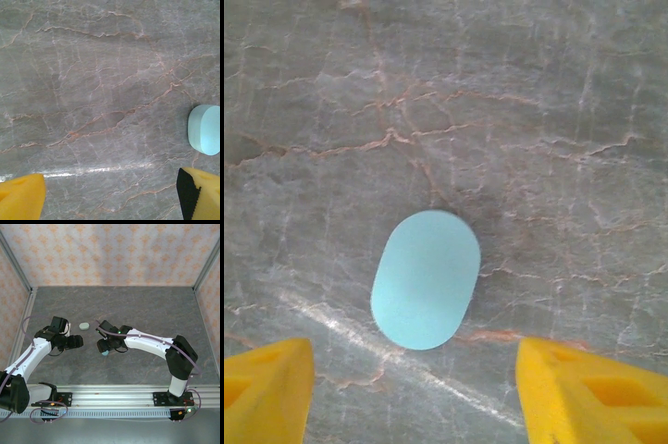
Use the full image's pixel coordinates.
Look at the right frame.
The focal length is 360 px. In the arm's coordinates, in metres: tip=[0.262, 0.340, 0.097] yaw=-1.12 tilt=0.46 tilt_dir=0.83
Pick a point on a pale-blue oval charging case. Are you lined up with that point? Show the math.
Pale-blue oval charging case: pixel (424, 279)
Spot straight below the gripper: (439, 301)
Offset right in the image ≈ -0.007 m
Offset up in the image ≈ 0.009 m
Image right, in the arm's axes = (cos(yaw), sin(yaw)) = (cos(-1.12), sin(-1.12)) = (0.436, -0.900)
Image up, in the arm's axes = (-sin(yaw), cos(yaw)) = (0.900, 0.436)
Move = offset right × image right + offset up × image up = -0.007 × (0.436, -0.900) + 0.009 × (0.900, 0.436) = (0.005, 0.010) m
New position = tip + move = (0.262, 0.340) + (0.005, 0.010) = (0.267, 0.350) m
Distance to move = √(0.005² + 0.010²) = 0.011 m
Lined up (within 0.02 m)? 0.011 < 0.02, so yes
